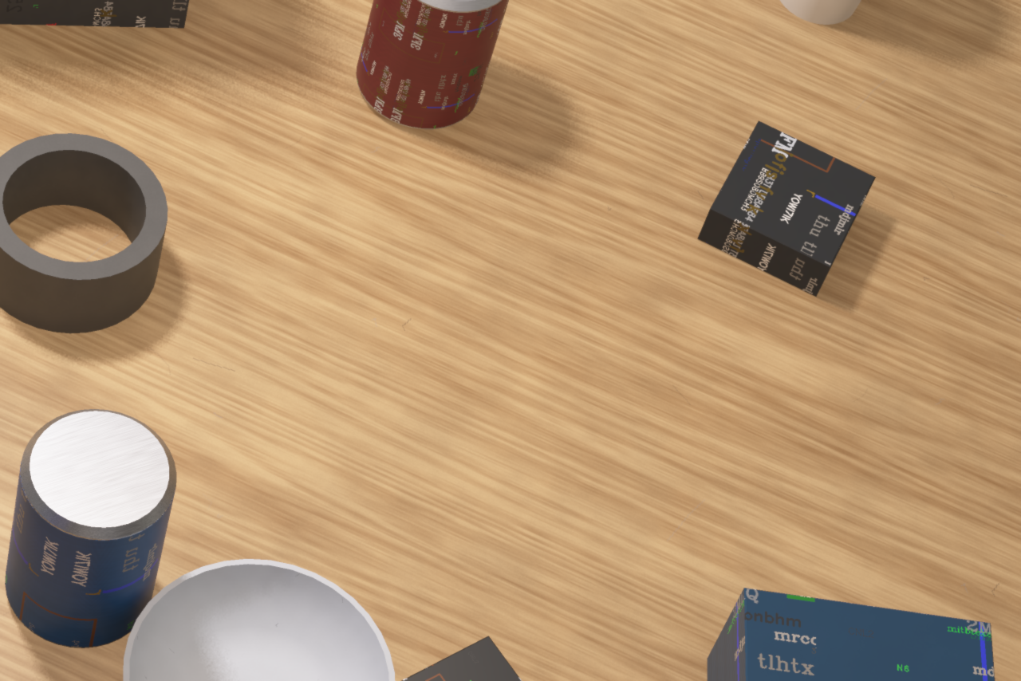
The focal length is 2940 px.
Q1. please estimate depth for the can at x=88, y=527
[feet] Roughly is fine.
A1. around 5 feet

Q2. Of the two, the spot at x=250, y=438 and the spot at x=939, y=70, which is closest to the camera?
A2. the spot at x=250, y=438

Q3. Work out how far the box at x=786, y=208 is from the camera's viewpoint. [feet] Roughly is fine.
A3. around 6 feet

Q4. Find the distance between the spot at x=784, y=222 and the camera. [feet] Roughly is fine.
A4. around 6 feet

Q5. What is the depth value of the spot at x=778, y=454 (feet)? Roughly is fine.
A5. around 5 feet

Q6. From where this photo was taken, how far away is the spot at x=631, y=266 (feet)? Roughly is fine.
A6. around 6 feet

Q7. Range to the spot at x=346, y=383 (feet)? Roughly is fine.
A7. around 5 feet

